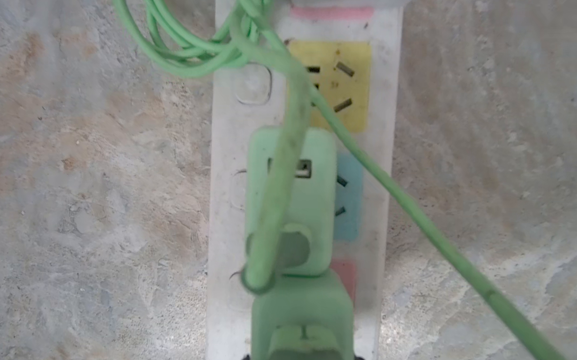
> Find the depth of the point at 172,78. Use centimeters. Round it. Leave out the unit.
18
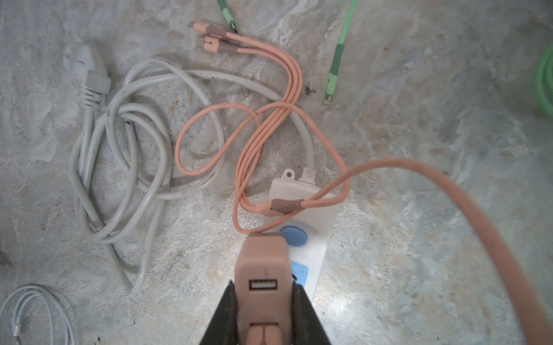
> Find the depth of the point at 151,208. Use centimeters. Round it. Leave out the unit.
20
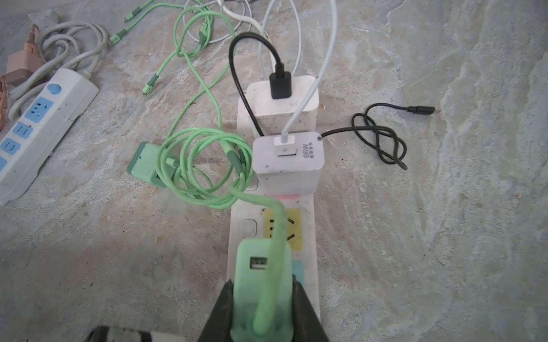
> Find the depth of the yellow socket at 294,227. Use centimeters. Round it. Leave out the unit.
20
